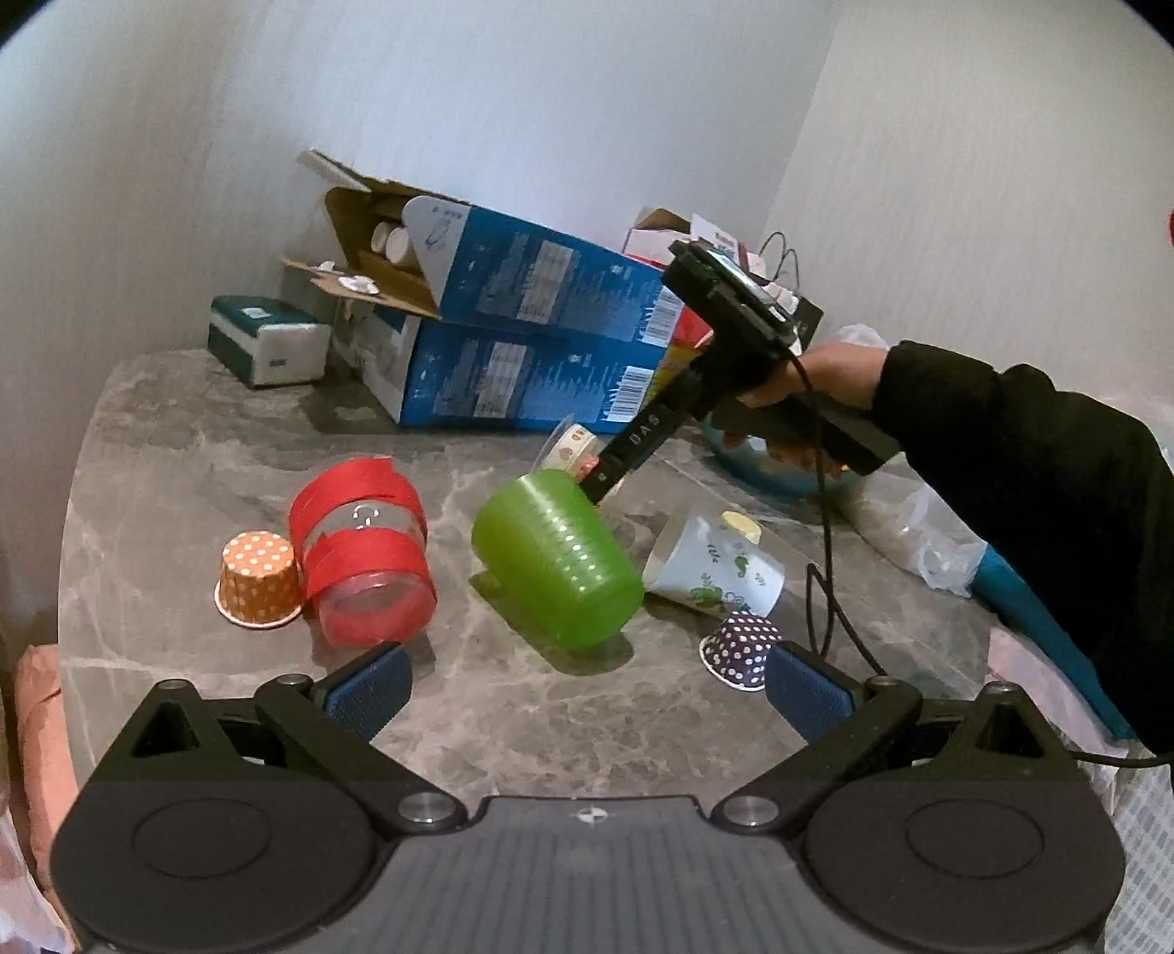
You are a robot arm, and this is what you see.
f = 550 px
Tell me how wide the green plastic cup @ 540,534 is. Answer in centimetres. About 6.2 centimetres
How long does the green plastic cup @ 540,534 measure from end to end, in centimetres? About 9.7 centimetres
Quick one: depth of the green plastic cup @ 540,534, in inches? About 10.9 inches
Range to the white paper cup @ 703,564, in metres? About 0.333 metres
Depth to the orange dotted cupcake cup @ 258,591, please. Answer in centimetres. About 21.4 centimetres
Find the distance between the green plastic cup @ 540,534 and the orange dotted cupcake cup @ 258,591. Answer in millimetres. About 141 millimetres
